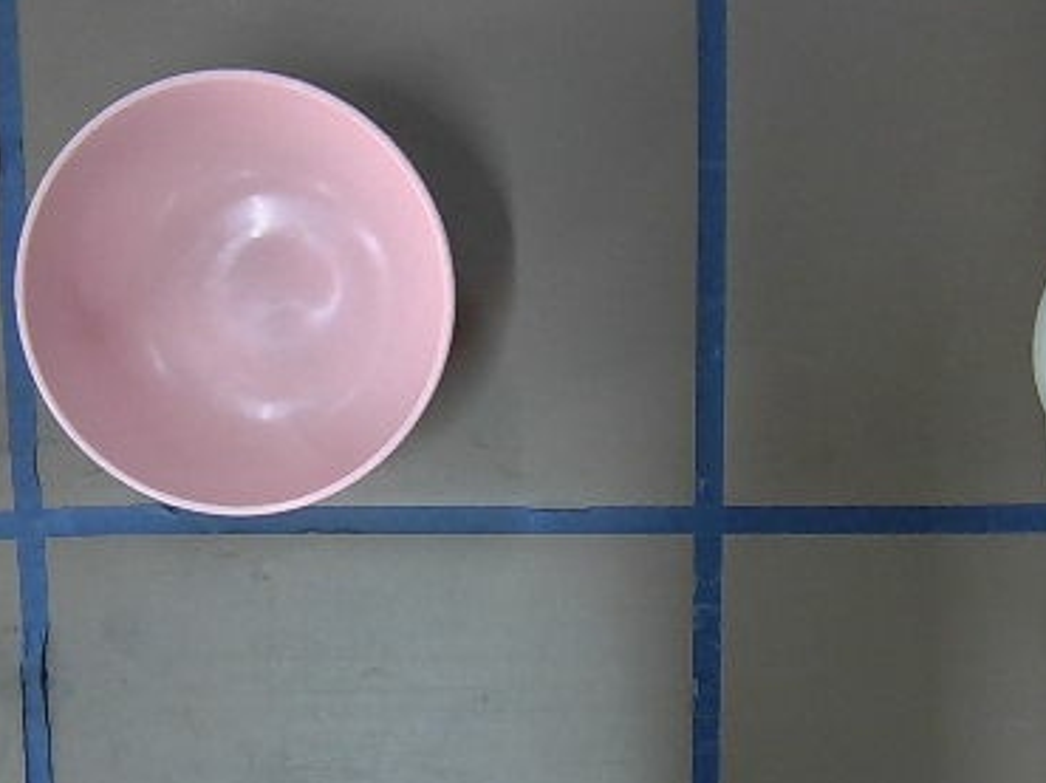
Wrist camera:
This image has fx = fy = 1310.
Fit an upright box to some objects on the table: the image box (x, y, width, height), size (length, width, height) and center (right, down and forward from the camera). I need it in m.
1. pink bowl: [14, 71, 441, 443]; [0.132, 0.127, 0.051]; [-0.087, -0.030, 0.434] m

